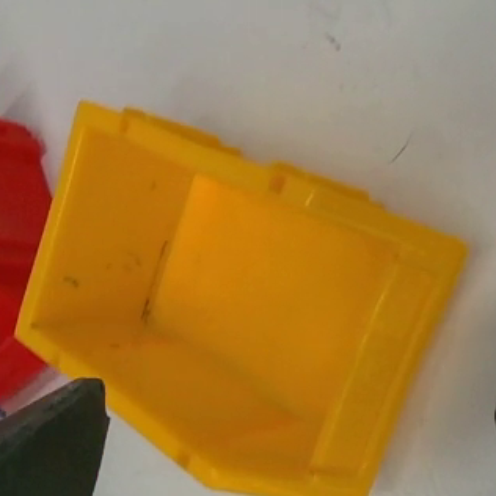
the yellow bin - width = 12.2 centimetres
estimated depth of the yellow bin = 35.2 centimetres
